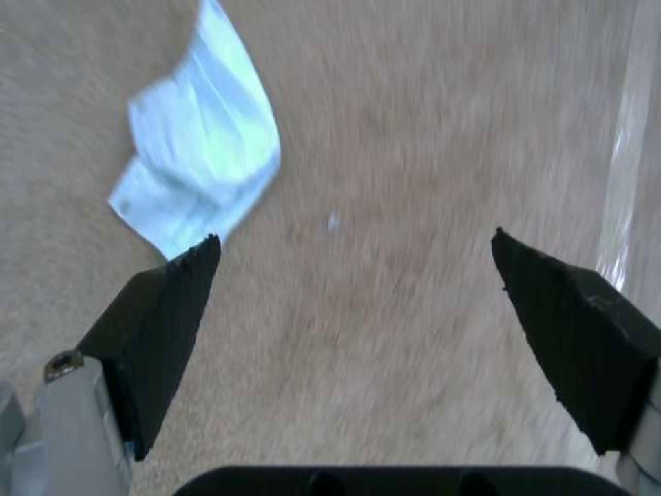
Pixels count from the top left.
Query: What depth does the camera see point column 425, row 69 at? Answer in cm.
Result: 30.6 centimetres or so.
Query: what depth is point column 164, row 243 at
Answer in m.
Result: Somewhere near 0.236 metres.
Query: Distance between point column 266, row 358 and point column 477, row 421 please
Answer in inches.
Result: Looks like 8.1 inches.
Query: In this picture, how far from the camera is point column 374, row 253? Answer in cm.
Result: Maybe 28.7 centimetres.
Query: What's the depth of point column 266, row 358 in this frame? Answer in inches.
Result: About 10.1 inches from the camera.
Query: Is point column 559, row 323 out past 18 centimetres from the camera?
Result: nope
